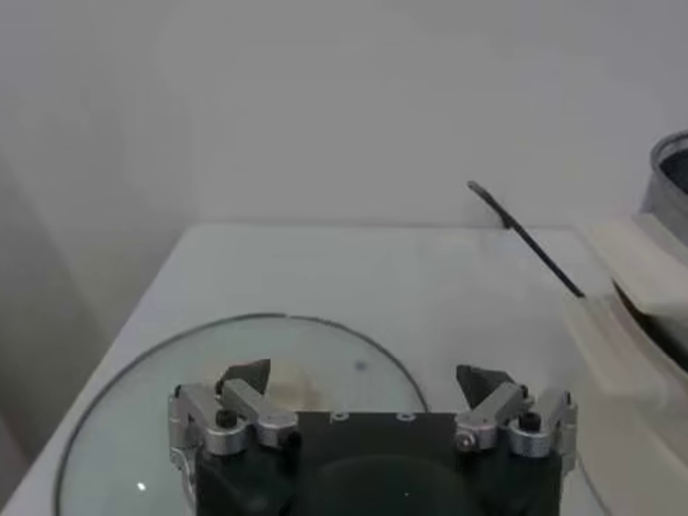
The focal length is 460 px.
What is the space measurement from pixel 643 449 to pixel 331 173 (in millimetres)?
448

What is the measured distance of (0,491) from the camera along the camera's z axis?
2.165ft

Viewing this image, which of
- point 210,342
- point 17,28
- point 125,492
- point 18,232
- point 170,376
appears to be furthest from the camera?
point 18,232

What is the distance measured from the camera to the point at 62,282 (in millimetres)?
688

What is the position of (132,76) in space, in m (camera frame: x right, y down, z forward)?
(-0.252, -0.216, 0.544)

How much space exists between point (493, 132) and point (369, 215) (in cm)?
19.1

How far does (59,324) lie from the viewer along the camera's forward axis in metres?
0.730

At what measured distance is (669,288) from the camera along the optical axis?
20.3 centimetres

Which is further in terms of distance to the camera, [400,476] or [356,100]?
[356,100]

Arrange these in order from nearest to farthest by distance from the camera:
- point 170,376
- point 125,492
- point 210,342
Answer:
1. point 125,492
2. point 170,376
3. point 210,342

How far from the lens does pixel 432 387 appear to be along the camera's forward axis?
39.6 cm

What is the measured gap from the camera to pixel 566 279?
1.488 feet

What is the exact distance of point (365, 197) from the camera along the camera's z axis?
2.046 feet

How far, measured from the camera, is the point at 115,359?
1.354 feet

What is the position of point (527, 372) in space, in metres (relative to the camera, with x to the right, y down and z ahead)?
(0.165, 0.102, 0.413)

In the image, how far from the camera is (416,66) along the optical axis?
539 millimetres

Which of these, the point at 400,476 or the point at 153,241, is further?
the point at 153,241

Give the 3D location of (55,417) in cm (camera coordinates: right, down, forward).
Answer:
(-53.4, 29.4, 83.9)

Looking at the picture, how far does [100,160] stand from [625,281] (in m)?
0.604

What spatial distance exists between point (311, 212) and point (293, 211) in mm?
25

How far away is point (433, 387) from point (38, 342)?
680mm

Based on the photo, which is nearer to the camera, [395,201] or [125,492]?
[125,492]

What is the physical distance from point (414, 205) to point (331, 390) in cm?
32.4
